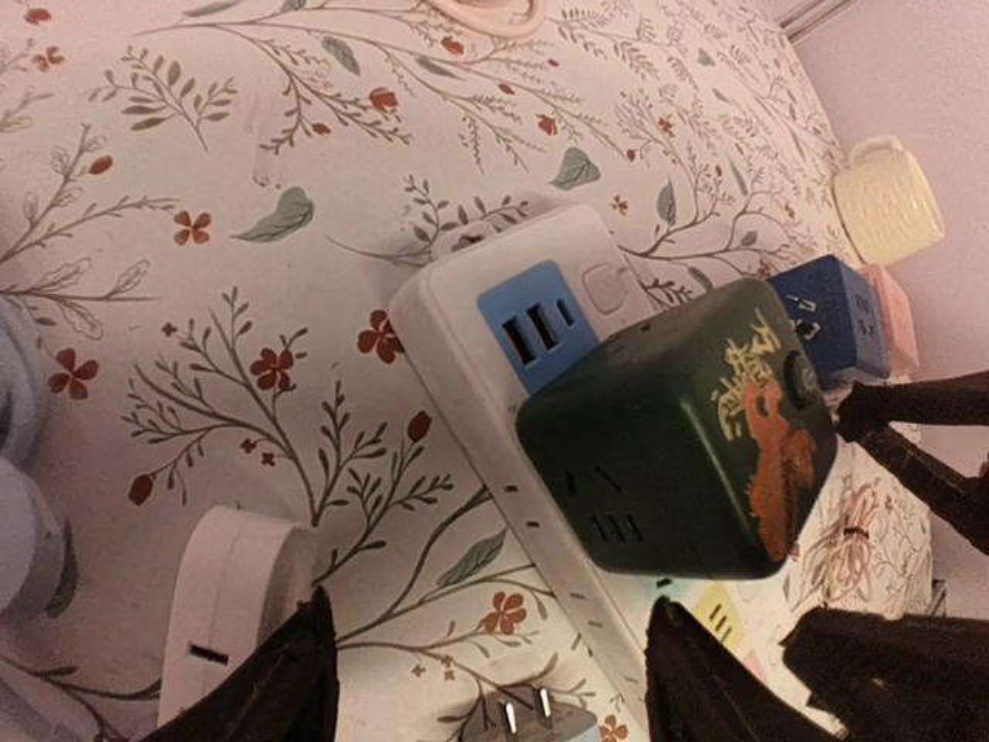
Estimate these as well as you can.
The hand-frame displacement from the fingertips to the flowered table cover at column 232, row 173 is 8.1 cm to the left, 7.9 cm up and 9.3 cm forward.
